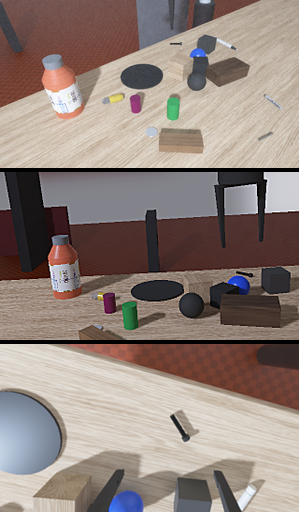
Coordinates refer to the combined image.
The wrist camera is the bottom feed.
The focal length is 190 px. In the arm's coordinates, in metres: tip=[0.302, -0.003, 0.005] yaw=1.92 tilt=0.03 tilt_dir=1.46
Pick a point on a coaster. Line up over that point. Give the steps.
Coaster: at (15, 432)
Going straight down, the gripper lands at: (170, 436)
Offset right in the image ≈ -0.174 m
Offset up in the image ≈ 0.006 m
Image right, in the arm's axes = (cos(yaw), sin(yaw)) = (cos(1.92), sin(1.92)) = (-0.342, 0.940)
Image up, in the arm's axes = (-sin(yaw), cos(yaw)) = (-0.940, -0.342)
Move = offset right × image right + offset up × image up = -0.174 × (-0.342, 0.940) + 0.006 × (-0.940, -0.342) = (0.054, -0.166) m
New position = tip + move = (0.302, -0.003) + (0.054, -0.166) = (0.356, -0.169) m
Distance to move = √(0.054² + (-0.166)²) = 0.175 m
Lined up before the move (within 0.02 m)? 0.175 ≥ 0.02, so no
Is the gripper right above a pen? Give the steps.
Pen: at (242, 504)
Going straight down, the gripper lands at: (170, 436)
Offset right in the image ≈ 0.092 m
Offset up in the image ≈ -0.089 m
Image right, in the arm's axes = (cos(yaw), sin(yaw)) = (cos(1.92), sin(1.92)) = (-0.342, 0.940)
Image up, in the arm's axes = (-sin(yaw), cos(yaw)) = (-0.940, -0.342)
Move = offset right × image right + offset up × image up = 0.092 × (-0.342, 0.940) + (-0.089) × (-0.940, -0.342) = (0.052, 0.117) m
New position = tip + move = (0.302, -0.003) + (0.052, 0.117) = (0.354, 0.114) m
Distance to move = √(0.052² + 0.117²) = 0.128 m
Lined up (within 0.02 m)? 0.128 ≥ 0.02, so no
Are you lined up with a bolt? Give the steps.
Bolt: at (180, 429)
Going straight down, the gripper lands at: (170, 436)
Offset right in the image ≈ 0.012 m
Offset up in the image ≈ 0.012 m
Image right, in the arm's axes = (cos(yaw), sin(yaw)) = (cos(1.92), sin(1.92)) = (-0.342, 0.940)
Image up, in the arm's axes = (-sin(yaw), cos(yaw)) = (-0.940, -0.342)
Move = offset right × image right + offset up × image up = 0.012 × (-0.342, 0.940) + 0.012 × (-0.940, -0.342) = (-0.015, 0.007) m
New position = tip + move = (0.302, -0.003) + (-0.015, 0.007) = (0.287, 0.004) m
Distance to move = √((-0.015)² + 0.007²) = 0.017 m
Lined up (within 0.02 m)? 0.017 < 0.02, so yes
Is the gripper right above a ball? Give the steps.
Ball: at (126, 509)
Going straight down, the gripper lands at: (170, 436)
Offset right in the image ≈ -0.047 m
Offset up in the image ≈ -0.071 m
Image right, in the arm's axes = (cos(yaw), sin(yaw)) = (cos(1.92), sin(1.92)) = (-0.342, 0.940)
Image up, in the arm's axes = (-sin(yaw), cos(yaw)) = (-0.940, -0.342)
Move = offset right × image right + offset up × image up = -0.047 × (-0.342, 0.940) + (-0.071) × (-0.940, -0.342) = (0.083, -0.020) m
New position = tip + move = (0.302, -0.003) + (0.083, -0.020) = (0.385, -0.023) m
Distance to move = √(0.083² + (-0.020)²) = 0.085 m
Lined up (within 0.02 m)? 0.085 ≥ 0.02, so no
